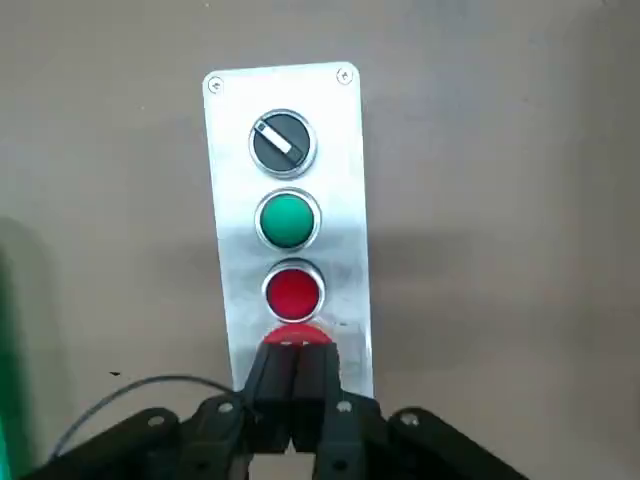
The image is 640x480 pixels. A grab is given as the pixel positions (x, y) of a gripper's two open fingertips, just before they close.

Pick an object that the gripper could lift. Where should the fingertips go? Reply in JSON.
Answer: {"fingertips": [[241, 183], [327, 106]]}

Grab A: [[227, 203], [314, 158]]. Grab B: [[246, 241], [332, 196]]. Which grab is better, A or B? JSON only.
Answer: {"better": "B", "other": "slips"}

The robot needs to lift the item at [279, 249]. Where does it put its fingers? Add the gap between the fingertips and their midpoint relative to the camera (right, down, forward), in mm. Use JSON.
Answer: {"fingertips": [[238, 331], [346, 192]], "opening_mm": 83, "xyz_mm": [-15, 9, 180]}

